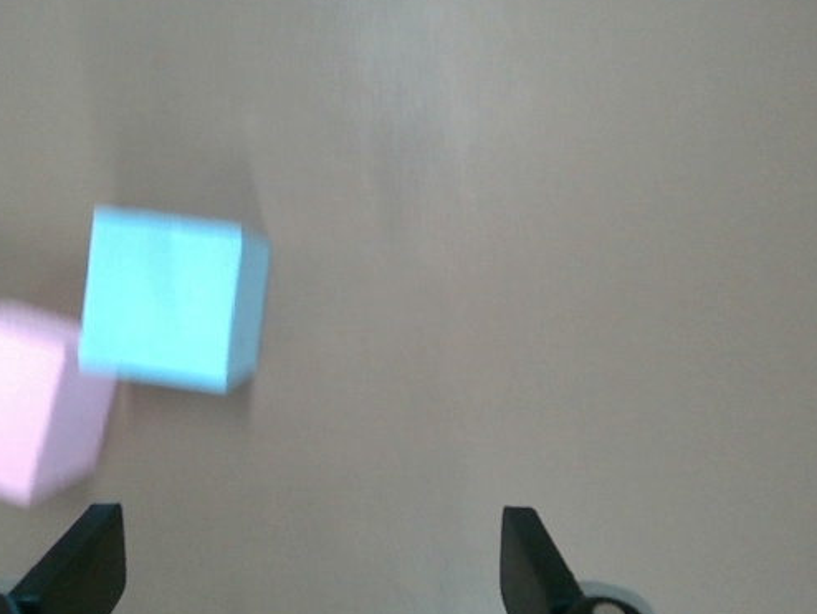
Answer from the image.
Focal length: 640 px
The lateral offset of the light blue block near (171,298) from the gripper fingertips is 5.9 cm to the left.
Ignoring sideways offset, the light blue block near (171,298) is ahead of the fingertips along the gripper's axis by 8.6 cm.
